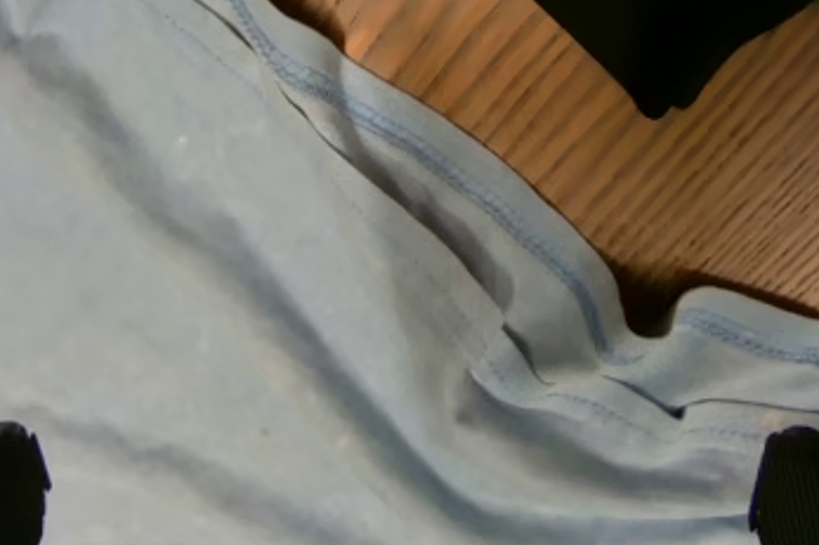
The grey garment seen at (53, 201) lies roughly 18.4 centimeters from the fingertips.
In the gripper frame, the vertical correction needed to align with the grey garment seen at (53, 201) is 3.3 centimeters down.
